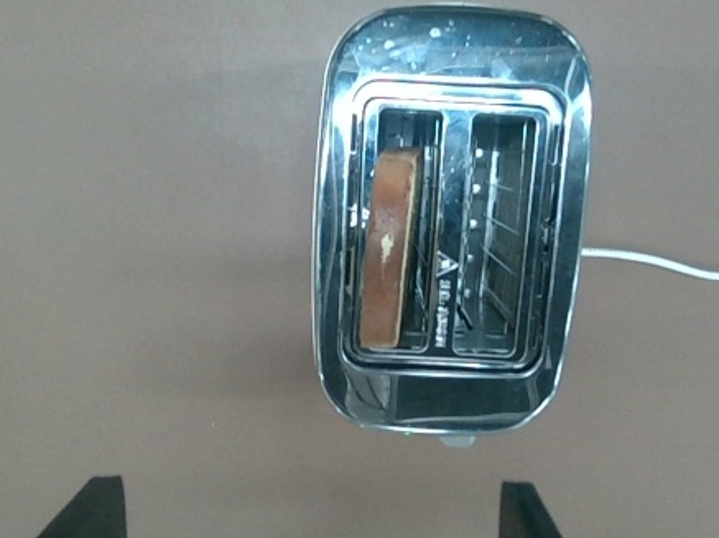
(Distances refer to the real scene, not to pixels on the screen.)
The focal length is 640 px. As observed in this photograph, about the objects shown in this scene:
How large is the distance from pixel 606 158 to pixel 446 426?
0.938 ft

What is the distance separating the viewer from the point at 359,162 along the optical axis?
1.178 ft

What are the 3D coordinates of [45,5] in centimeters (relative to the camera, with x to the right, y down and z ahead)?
(-25.7, -21.6, 51.6)

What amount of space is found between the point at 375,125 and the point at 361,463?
349 millimetres

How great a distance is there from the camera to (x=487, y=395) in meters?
0.383

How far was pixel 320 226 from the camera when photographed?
0.370 metres

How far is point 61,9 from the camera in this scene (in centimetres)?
51.6

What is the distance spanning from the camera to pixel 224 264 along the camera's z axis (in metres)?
0.555

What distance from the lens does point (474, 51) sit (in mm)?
345

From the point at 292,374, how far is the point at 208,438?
3.95 inches

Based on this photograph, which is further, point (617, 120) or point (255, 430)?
point (255, 430)

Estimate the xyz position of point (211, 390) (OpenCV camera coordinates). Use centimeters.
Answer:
(-13.4, 11.0, 57.7)

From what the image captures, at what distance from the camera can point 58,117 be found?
533mm

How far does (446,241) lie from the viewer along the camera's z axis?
36.7cm

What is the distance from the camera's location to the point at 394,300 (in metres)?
0.336

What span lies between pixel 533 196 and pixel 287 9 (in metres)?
0.277

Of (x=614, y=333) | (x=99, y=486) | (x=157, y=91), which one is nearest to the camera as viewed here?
(x=99, y=486)

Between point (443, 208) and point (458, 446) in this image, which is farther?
point (458, 446)

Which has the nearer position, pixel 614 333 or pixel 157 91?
pixel 157 91

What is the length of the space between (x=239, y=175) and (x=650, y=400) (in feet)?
1.371

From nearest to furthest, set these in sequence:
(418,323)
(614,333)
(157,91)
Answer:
(418,323) → (157,91) → (614,333)

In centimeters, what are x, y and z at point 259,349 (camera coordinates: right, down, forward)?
(-8.9, 7.2, 56.9)

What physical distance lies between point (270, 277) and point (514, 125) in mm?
263
